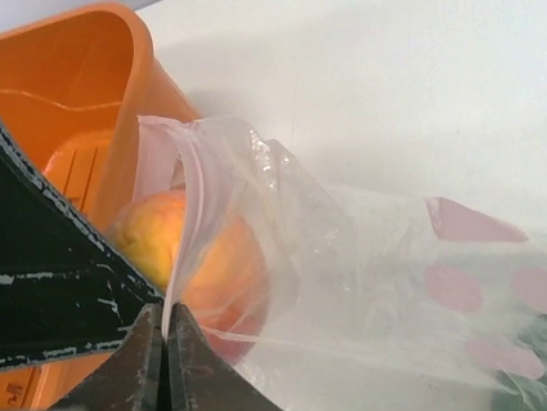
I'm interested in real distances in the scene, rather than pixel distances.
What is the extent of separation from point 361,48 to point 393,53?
30 millimetres

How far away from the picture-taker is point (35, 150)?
570mm

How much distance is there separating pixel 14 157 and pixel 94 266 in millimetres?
38

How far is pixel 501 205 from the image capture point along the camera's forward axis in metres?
0.395

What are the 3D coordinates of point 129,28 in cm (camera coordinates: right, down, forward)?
(-10.7, -12.9, 40.1)

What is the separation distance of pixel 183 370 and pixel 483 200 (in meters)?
0.343

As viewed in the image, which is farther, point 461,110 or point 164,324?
point 461,110

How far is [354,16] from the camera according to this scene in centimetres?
52.6

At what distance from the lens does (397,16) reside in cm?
50.5

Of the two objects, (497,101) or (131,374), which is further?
(497,101)

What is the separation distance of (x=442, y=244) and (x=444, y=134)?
0.094 meters

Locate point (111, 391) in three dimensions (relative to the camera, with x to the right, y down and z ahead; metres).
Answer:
(-0.026, 0.029, 0.083)

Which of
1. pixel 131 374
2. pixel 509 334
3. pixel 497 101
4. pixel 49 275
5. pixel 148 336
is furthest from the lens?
pixel 497 101

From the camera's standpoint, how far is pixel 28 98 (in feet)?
1.729

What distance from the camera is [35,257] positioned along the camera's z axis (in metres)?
0.143

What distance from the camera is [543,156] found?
401 mm

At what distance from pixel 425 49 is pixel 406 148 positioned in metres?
0.090

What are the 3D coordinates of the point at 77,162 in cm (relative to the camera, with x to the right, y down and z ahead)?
(-20.9, -4.7, 56.4)

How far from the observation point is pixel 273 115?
0.512 metres

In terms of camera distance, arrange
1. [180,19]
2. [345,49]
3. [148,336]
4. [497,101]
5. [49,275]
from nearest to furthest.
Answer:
[148,336] → [49,275] → [497,101] → [345,49] → [180,19]

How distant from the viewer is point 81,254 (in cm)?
15.1

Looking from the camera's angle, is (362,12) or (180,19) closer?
(362,12)

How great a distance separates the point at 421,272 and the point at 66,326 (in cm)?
27.3
